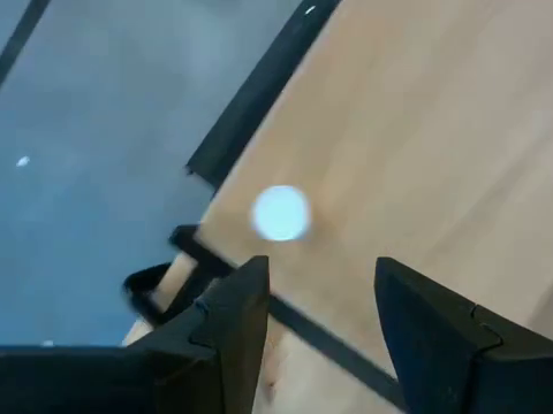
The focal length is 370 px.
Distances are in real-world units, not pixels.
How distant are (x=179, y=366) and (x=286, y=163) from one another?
0.669 feet

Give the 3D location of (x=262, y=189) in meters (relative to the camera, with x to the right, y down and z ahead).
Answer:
(-0.009, -0.011, 0.240)

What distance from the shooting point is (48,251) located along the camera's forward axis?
1.45 metres

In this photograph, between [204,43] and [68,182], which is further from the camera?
[68,182]

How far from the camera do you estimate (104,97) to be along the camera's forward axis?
1.41 m

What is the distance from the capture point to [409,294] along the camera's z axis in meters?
0.08

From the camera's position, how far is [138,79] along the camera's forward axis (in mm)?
1374

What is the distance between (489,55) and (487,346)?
21.5cm

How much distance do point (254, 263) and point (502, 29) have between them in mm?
219

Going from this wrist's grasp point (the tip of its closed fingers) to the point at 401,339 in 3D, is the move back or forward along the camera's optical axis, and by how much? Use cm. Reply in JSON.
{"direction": "back", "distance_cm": 2.3}

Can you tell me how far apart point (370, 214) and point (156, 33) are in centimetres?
138.3

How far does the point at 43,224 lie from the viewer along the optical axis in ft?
4.78

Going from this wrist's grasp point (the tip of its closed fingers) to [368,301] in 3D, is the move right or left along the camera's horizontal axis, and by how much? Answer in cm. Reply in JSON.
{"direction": "right", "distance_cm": 4.1}

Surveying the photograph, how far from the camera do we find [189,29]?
133.3 centimetres

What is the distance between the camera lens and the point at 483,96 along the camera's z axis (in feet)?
0.71

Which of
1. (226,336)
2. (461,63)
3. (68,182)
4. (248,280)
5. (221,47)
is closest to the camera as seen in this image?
(226,336)

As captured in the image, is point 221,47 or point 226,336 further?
point 221,47

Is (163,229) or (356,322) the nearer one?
(356,322)

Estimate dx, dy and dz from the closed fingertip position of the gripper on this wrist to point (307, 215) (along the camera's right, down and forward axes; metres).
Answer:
(0.003, -0.015, 0.118)

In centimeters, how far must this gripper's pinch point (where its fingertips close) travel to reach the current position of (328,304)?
13.0

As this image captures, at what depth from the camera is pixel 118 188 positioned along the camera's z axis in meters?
1.39

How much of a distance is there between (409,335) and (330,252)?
15.0cm

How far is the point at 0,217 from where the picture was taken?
149.8 centimetres

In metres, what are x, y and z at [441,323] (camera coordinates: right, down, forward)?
(0.031, 0.022, 0.068)

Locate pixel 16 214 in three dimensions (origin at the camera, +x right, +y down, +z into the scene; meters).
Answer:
(-1.004, 0.030, 1.483)

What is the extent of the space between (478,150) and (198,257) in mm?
179

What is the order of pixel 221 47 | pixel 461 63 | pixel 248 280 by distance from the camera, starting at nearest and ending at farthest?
pixel 248 280 → pixel 461 63 → pixel 221 47
